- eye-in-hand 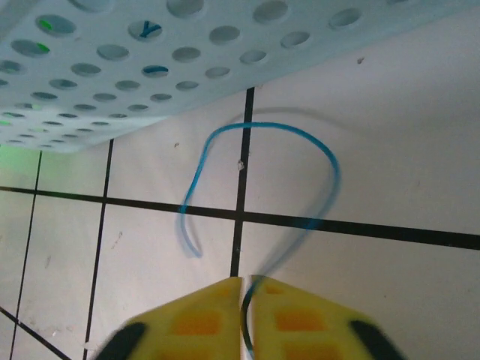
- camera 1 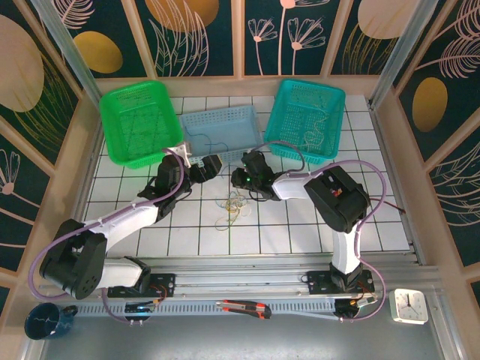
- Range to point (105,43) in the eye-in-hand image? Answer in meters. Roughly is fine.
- 0.08 m
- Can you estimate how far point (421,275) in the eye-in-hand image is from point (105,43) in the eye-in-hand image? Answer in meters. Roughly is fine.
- 0.11 m
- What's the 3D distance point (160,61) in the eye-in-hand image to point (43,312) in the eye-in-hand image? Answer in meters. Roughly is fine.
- 0.20 m
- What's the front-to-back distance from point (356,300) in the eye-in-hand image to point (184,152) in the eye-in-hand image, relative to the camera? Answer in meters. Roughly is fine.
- 0.05 m
